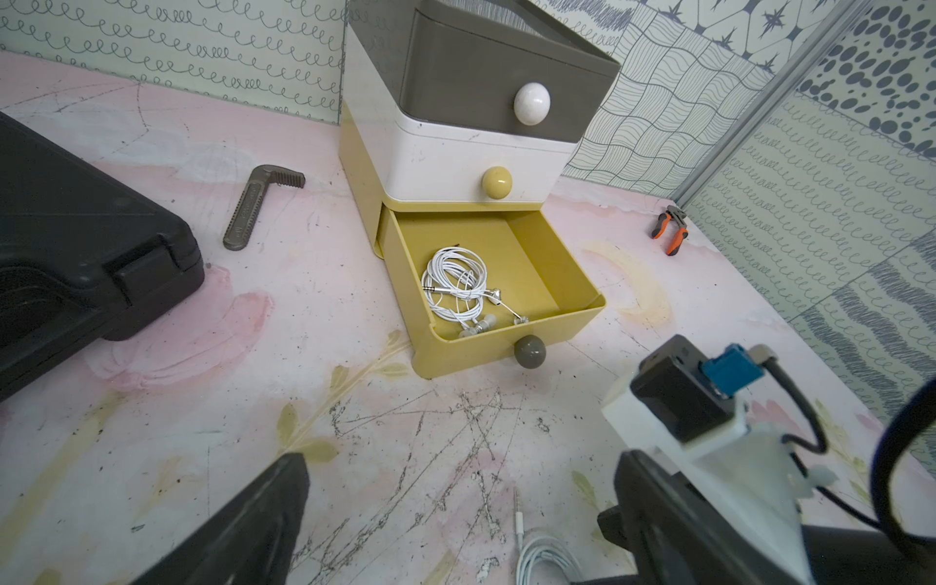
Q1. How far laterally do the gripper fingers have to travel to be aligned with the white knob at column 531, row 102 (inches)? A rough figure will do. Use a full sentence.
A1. The left-right offset of the white knob at column 531, row 102 with respect to the end effector is 2in right.

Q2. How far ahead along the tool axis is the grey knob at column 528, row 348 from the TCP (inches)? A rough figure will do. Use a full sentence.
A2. The forward offset of the grey knob at column 528, row 348 from the gripper's fingertips along the approach axis is 7in.

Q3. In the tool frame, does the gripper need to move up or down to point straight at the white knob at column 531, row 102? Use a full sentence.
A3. To aim directly at the white knob at column 531, row 102, the end effector must shift, in its own frame, up.

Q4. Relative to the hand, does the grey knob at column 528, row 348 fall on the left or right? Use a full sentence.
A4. Relative to my fingers, the grey knob at column 528, row 348 is on my right.

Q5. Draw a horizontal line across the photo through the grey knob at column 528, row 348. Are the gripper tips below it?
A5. Yes.

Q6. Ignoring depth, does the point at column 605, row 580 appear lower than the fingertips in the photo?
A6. Yes.

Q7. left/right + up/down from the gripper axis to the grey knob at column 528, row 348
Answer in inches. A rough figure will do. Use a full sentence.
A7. The alignment correction needed for the grey knob at column 528, row 348 in the tool frame is 2in right and 4in down.

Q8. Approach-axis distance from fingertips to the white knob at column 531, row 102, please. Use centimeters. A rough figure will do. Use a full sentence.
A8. The axial distance from the jaws to the white knob at column 531, row 102 is 23cm.

